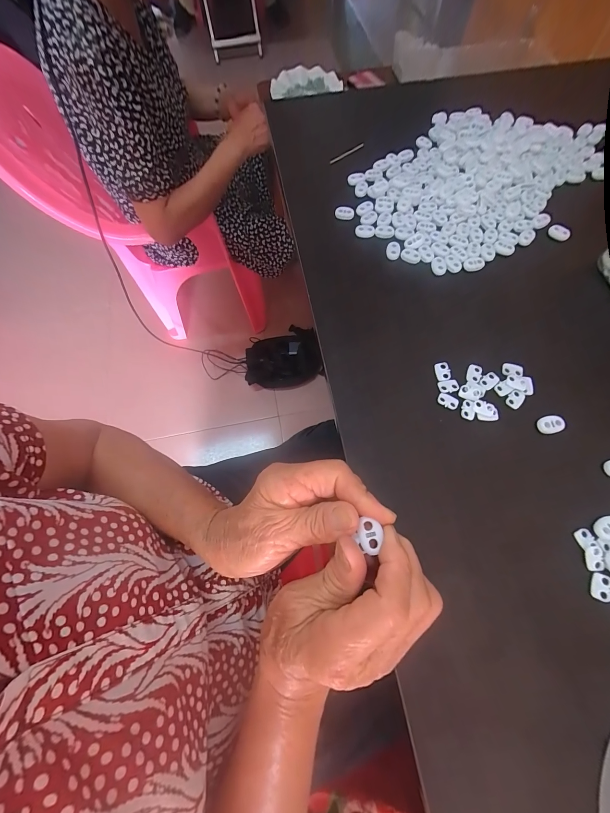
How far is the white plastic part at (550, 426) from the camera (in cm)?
28.0
